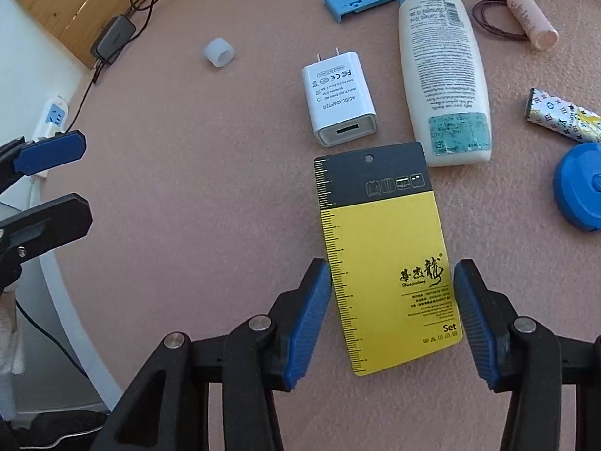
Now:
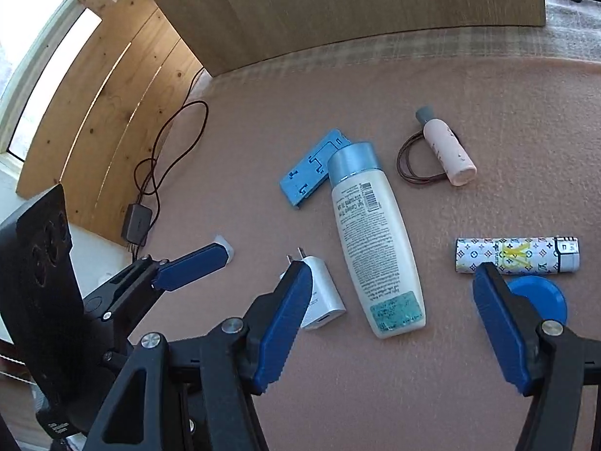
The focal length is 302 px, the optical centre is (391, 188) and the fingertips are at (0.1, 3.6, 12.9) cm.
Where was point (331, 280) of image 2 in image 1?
[368, 91]
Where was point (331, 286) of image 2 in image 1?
[368, 94]
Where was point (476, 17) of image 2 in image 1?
out of view
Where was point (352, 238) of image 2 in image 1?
[424, 42]
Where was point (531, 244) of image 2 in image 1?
out of view
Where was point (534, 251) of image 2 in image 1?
out of view
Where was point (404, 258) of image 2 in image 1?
[479, 82]
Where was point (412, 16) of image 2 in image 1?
out of view
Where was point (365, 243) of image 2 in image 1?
[440, 49]
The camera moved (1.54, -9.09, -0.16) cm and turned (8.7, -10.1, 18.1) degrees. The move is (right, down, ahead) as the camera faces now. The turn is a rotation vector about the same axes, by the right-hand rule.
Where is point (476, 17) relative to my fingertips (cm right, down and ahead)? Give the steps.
Match in image 1: out of view, so can't triangulate
Estimated depth ≈ 25.9 cm
Right of the camera ≈ 8.6 cm
Down from the camera ≈ -17.2 cm
From the fingertips = (right, down, depth) - fingertips = (8.6, -17.2, 25.9) - (0.1, 3.6, 12.9) = (8.5, -20.8, 13.0) cm
If I closed now, would that point be between the fingertips? no
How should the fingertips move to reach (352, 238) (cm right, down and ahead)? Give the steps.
Match in image 1: (424, 42)
Lens distortion: too large to triangulate
Estimated depth ≈ 20.1 cm
Right of the camera = (x - centre x) * depth / focal length = (352 - 391) * 20.1 / 302 = -2.6 cm
Down from the camera = (y - centre y) * depth / focal length = (238 - 188) * 20.1 / 302 = 3.3 cm
From the fingertips = (right, down, depth) - fingertips = (-2.6, 3.3, 20.1) - (0.1, 3.6, 12.9) = (-2.7, -0.3, 7.2) cm
If I closed now, would that point be between the fingertips? no
